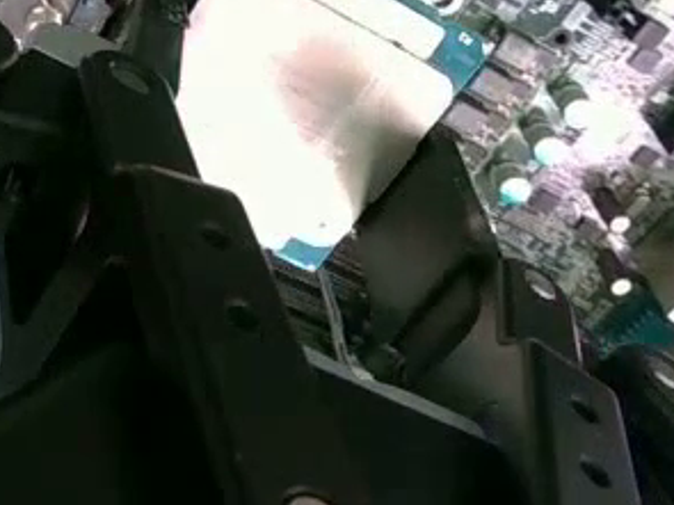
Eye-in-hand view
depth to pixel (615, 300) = 28 cm
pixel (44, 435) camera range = 7 cm
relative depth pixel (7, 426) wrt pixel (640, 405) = -5 cm
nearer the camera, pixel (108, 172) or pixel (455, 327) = Pixel (108, 172)
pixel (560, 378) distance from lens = 10 cm
